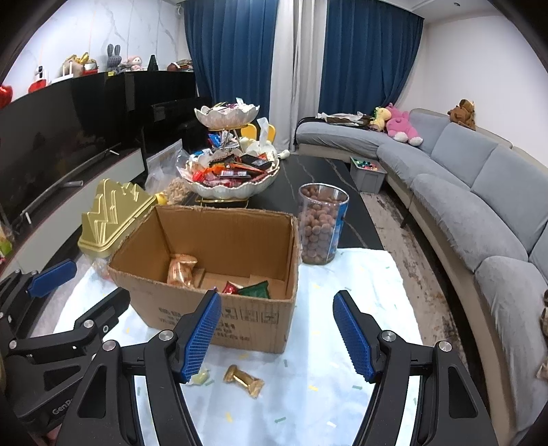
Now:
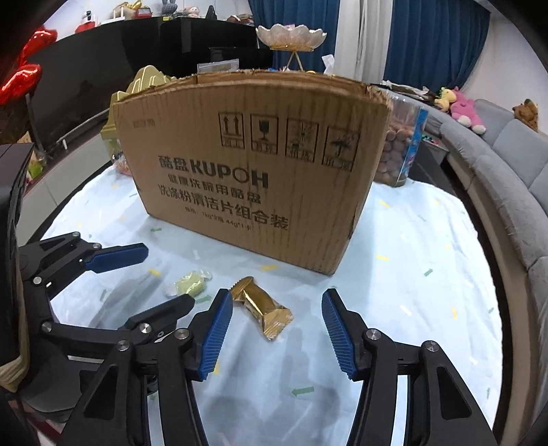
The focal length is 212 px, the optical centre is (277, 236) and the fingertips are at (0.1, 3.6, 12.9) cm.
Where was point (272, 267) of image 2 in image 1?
[246, 356]
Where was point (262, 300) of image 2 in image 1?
[245, 378]
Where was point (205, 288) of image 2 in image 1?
[209, 375]
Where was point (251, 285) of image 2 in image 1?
[236, 370]
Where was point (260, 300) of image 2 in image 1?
[244, 378]
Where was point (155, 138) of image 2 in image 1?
[154, 300]
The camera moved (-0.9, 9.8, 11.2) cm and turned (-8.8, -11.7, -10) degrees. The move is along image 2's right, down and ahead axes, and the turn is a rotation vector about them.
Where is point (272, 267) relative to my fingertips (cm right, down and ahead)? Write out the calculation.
Same point in image 1: (246, 356)
Lens distortion: too large to triangulate
Depth by eye ~ 19.3 cm
Right of the camera = (x - centre x) * depth / focal length = (272 - 277) * 19.3 / 212 = -0.5 cm
Down from the camera = (y - centre y) * depth / focal length = (267 - 236) * 19.3 / 212 = 2.8 cm
Offset = (right, down, depth) - fingertips = (-0.5, 2.8, 19.3) - (0.1, 3.6, 12.9) = (-0.6, -0.8, 6.4) cm
Would the fingertips close on that exact spot? no
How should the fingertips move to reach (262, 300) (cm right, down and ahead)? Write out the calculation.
Same point in image 1: (245, 378)
Lens distortion: too large to triangulate
Depth by eye ~ 16.0 cm
Right of the camera ~ -1.1 cm
Down from the camera ~ 5.0 cm
Offset = (right, down, depth) - fingertips = (-1.1, 5.0, 16.0) - (0.1, 3.6, 12.9) = (-1.2, 1.4, 3.1) cm
Would the fingertips close on that exact spot? no
